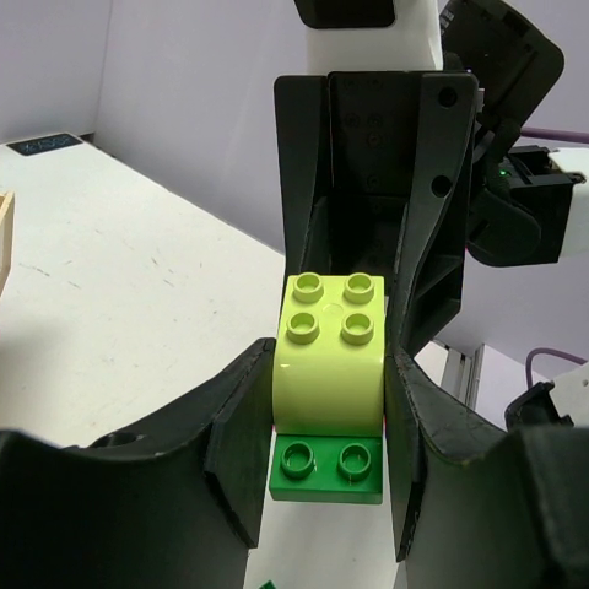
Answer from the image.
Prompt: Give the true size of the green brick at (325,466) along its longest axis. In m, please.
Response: 0.03 m

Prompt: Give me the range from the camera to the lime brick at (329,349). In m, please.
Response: 0.14 m

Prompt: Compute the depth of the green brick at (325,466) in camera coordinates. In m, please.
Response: 0.13 m

